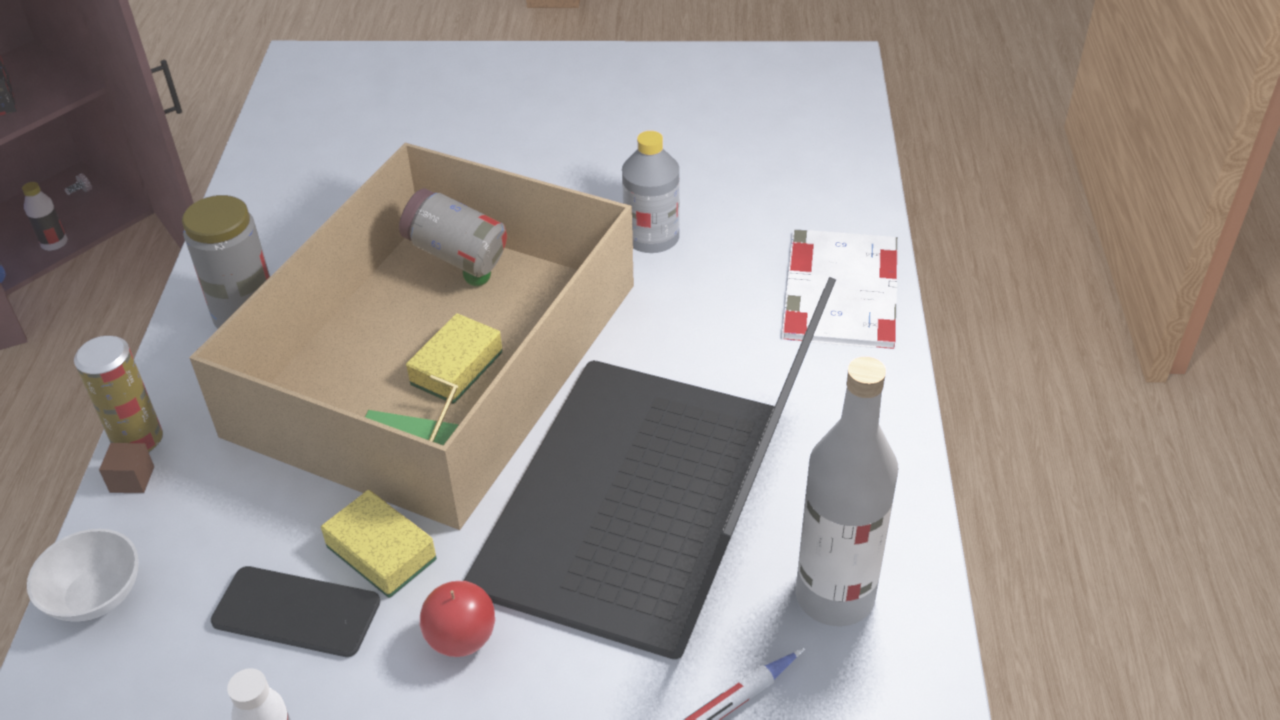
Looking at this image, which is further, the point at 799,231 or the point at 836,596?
the point at 799,231

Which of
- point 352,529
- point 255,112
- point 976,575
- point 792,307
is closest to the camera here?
point 352,529

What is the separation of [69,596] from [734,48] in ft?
3.847

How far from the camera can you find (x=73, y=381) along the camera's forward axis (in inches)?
95.80

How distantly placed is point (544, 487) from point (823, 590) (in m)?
0.309

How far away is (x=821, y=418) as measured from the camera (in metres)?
1.428

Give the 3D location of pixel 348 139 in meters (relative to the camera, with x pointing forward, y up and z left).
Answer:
(1.807, 0.298, 0.394)

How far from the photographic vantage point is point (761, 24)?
3.251 m

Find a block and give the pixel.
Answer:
(126, 468)

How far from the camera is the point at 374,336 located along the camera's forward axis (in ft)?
5.015

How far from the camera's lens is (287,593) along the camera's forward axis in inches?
50.09

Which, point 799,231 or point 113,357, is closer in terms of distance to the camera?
point 113,357

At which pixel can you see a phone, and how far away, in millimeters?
[296, 611], 1258 millimeters

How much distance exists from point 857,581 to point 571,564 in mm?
275

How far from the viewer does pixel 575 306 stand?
4.712 ft

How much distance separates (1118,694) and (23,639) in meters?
1.459

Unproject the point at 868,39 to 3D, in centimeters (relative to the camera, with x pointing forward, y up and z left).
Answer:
(319.3, 76.5, -54.5)

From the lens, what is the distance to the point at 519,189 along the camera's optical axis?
5.103ft

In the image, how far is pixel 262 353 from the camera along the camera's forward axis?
1.448m
